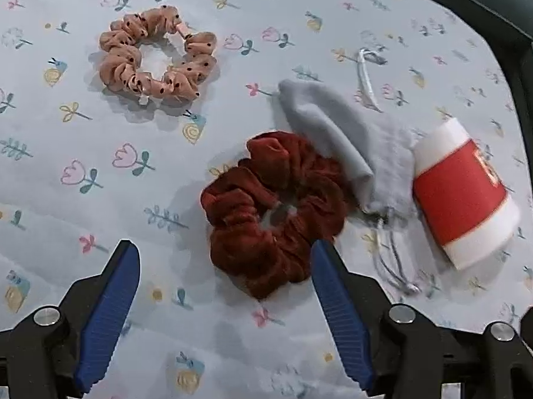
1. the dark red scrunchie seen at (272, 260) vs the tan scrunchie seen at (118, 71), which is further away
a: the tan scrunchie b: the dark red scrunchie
a
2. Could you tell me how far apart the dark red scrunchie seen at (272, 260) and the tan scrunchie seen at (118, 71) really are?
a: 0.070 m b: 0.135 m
b
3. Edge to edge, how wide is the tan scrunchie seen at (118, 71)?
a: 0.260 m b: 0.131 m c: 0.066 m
c
